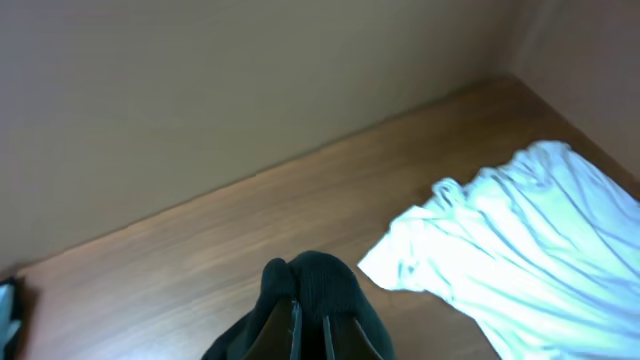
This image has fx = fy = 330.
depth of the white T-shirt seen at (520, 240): 54.4 cm.
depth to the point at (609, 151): 60.6 cm.
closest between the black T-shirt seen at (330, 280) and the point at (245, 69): The black T-shirt seen at (330, 280).
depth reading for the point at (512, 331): 48.2 cm.
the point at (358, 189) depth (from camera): 67.7 cm.
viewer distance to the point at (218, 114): 57.5 cm.
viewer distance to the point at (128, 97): 48.9 cm.
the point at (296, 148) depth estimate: 72.7 cm.
